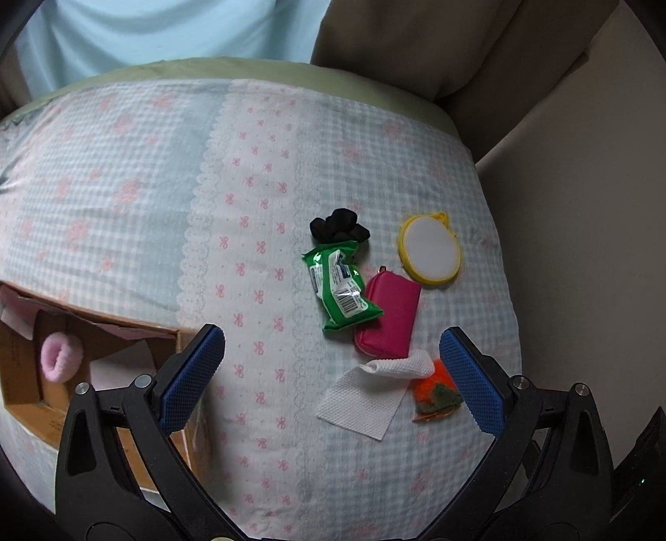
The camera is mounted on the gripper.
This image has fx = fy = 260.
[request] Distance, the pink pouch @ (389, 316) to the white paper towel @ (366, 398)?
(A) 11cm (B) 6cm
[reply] A
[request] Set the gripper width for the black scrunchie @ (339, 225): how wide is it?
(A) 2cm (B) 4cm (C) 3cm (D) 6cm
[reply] B
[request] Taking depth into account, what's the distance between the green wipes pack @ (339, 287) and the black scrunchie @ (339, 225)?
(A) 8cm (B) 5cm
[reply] A
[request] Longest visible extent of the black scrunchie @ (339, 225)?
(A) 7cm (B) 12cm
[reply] A
